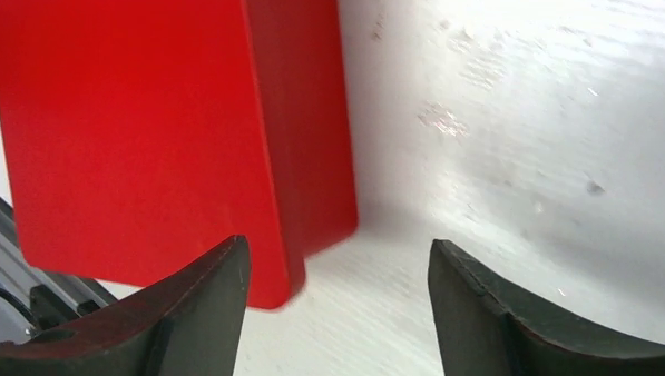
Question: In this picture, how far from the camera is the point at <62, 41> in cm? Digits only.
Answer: 22.9

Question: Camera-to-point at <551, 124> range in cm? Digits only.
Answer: 17.8

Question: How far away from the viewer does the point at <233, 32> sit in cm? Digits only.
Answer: 17.2

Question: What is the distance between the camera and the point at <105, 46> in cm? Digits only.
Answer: 21.2

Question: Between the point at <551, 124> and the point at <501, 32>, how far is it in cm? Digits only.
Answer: 4.0

